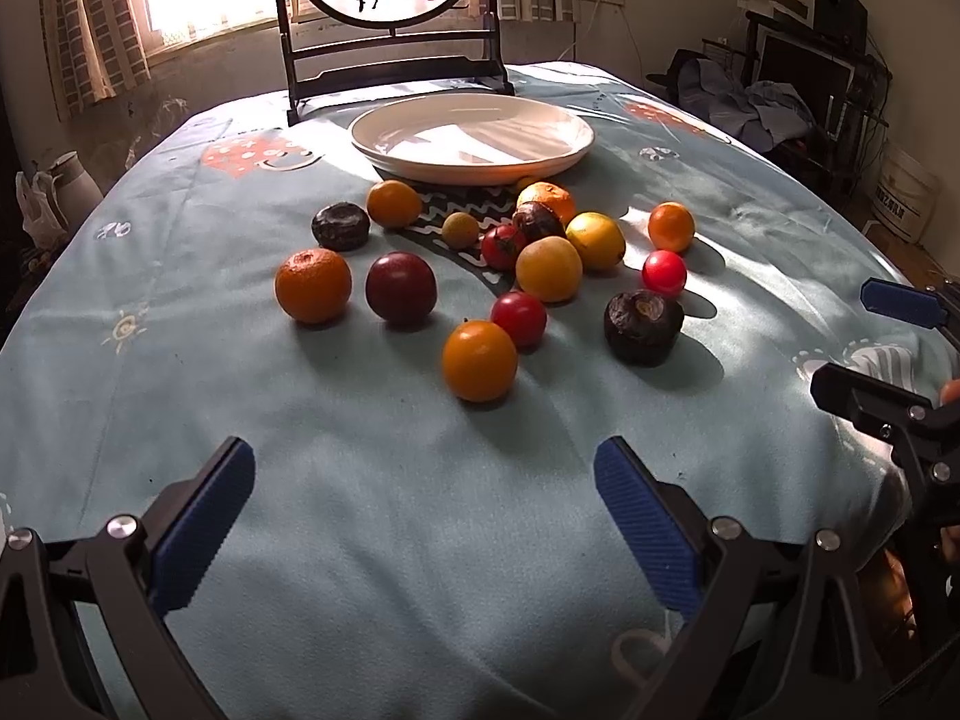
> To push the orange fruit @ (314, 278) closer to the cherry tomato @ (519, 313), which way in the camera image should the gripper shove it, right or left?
Right
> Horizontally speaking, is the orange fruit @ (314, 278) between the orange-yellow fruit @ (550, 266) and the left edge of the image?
Yes
